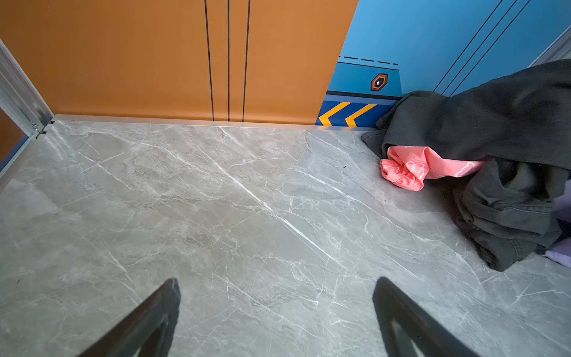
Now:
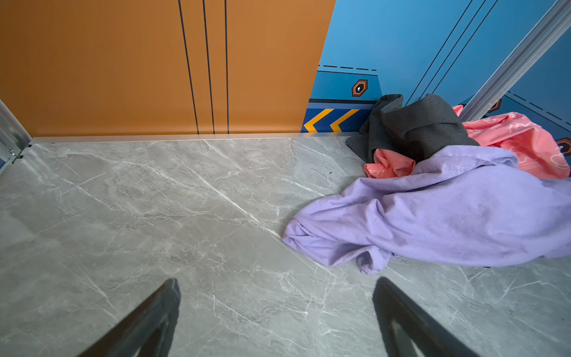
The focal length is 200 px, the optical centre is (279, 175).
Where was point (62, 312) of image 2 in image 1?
[85, 283]
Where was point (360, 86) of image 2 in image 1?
[380, 80]
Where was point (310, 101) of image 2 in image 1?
[327, 93]
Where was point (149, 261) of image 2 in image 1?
[166, 240]
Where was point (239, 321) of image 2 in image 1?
[251, 304]
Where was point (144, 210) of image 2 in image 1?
[161, 191]
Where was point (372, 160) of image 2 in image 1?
[386, 156]
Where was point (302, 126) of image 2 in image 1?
[316, 119]
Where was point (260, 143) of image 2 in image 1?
[275, 133]
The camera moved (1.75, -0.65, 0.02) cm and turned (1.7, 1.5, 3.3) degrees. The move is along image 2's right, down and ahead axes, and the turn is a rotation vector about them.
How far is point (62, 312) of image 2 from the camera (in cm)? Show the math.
In image 1: (85, 283)
Lens distortion: small, but non-square pixels can throw off triangulation
Depth ~ 23.3 cm
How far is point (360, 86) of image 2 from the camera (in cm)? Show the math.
In image 1: (380, 80)
Lens distortion: small, but non-square pixels can throw off triangulation
Depth ~ 51.9 cm
